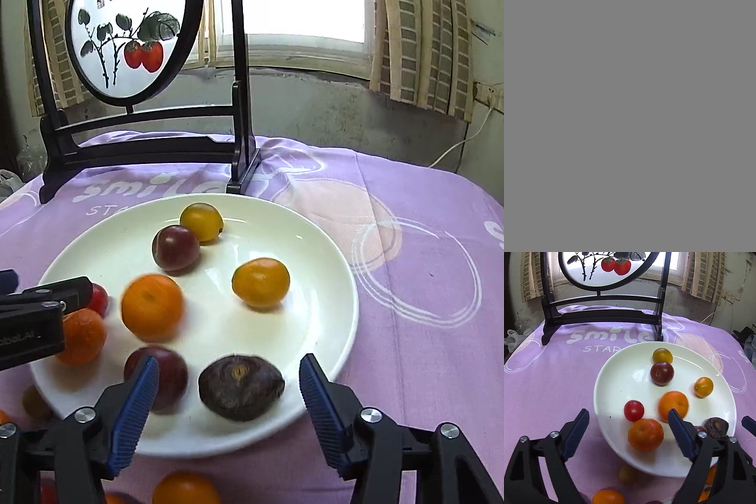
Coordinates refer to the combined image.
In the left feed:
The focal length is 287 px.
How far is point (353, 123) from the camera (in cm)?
78.0
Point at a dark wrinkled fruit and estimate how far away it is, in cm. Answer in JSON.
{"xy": [241, 388], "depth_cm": 14.3}
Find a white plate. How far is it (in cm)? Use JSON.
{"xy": [321, 268], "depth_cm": 22.3}
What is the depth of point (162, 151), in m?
0.383
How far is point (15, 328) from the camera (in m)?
0.084
